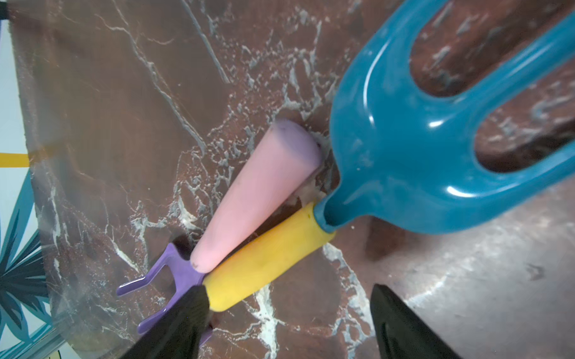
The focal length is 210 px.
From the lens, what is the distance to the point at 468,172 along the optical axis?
7.0cm

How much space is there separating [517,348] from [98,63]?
0.272 meters

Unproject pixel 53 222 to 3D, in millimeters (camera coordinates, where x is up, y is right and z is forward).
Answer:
(-51, -298, 273)

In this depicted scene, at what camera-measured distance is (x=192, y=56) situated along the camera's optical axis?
0.111 metres

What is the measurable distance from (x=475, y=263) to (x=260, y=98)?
11.6 cm

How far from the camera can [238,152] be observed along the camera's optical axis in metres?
0.120

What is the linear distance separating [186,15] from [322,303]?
165mm

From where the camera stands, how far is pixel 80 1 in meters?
0.131

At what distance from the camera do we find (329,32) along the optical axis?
8.3cm

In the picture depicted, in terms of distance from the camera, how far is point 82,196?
0.709 ft

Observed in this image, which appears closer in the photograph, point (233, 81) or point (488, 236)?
point (488, 236)

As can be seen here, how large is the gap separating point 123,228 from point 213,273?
0.431 feet

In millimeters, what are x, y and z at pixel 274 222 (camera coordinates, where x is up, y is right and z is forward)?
(-23, -7, 126)

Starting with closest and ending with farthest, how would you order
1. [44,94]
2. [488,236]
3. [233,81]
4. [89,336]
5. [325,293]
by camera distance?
[488,236] → [233,81] → [325,293] → [44,94] → [89,336]

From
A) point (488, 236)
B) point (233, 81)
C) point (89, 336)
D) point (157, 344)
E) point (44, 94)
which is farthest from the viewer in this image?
point (89, 336)

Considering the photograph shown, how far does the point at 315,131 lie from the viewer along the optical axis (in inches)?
3.87

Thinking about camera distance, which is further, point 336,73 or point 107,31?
point 107,31

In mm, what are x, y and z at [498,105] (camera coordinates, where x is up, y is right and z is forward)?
(22, 67, 68)

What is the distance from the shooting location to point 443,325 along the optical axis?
0.343 feet

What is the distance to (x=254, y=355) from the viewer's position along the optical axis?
181 millimetres

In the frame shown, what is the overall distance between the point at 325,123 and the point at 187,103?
0.269 feet

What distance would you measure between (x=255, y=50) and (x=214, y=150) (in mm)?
57

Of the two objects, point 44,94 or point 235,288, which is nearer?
point 235,288
